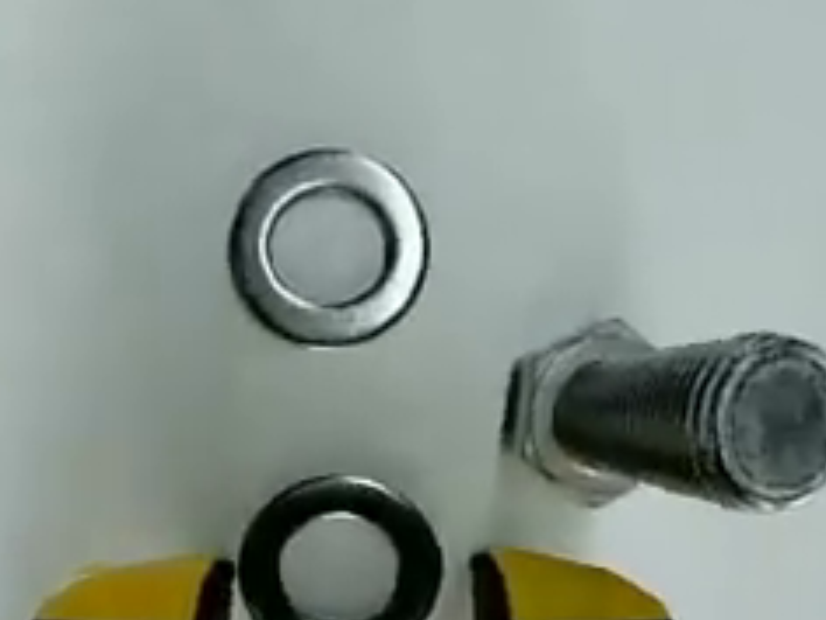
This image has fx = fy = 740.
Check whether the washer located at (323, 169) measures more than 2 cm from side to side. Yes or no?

Yes.

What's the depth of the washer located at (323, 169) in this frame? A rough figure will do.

About 14 cm.

